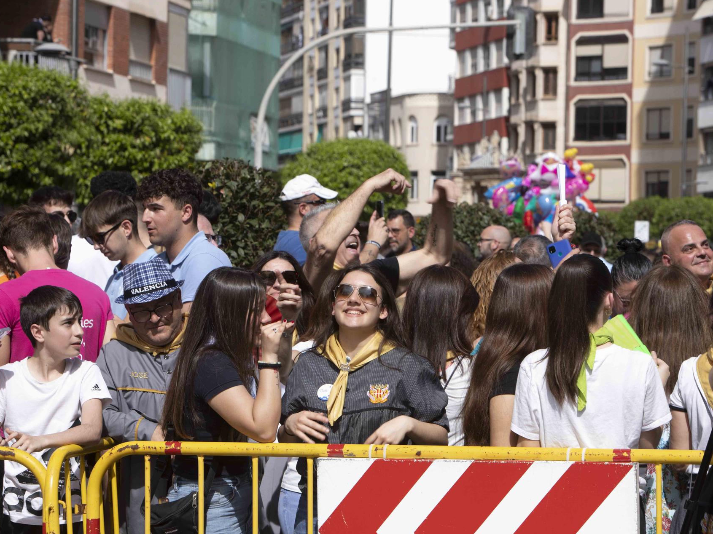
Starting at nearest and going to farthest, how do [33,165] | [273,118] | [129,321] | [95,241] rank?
[129,321]
[95,241]
[33,165]
[273,118]

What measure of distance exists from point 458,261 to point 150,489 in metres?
5.36

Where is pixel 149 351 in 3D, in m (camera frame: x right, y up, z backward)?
(-0.96, -0.39, -4.83)

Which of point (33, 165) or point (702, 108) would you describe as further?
point (702, 108)

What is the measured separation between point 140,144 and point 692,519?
67.4ft

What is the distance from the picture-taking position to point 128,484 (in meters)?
4.52

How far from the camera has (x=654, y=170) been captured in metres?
57.5

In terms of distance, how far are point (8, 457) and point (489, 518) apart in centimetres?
198

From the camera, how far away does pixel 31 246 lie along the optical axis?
5796mm

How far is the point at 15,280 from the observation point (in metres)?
5.45

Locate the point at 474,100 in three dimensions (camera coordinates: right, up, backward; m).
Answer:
(7.38, 10.49, -64.95)

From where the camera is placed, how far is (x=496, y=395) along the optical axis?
189 inches

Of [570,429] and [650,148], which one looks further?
[650,148]

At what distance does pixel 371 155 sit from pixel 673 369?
135 ft

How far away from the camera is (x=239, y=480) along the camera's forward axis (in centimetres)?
448

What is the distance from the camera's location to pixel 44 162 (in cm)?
2021

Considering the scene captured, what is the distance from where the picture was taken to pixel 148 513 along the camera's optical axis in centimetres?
438

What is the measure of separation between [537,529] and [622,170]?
184 ft

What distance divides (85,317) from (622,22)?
56.1 m

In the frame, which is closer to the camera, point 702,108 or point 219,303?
point 219,303

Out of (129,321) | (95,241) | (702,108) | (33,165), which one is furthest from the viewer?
(702,108)

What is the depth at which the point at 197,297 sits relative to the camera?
461cm

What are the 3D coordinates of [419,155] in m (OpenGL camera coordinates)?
(4.34, 7.65, -71.12)
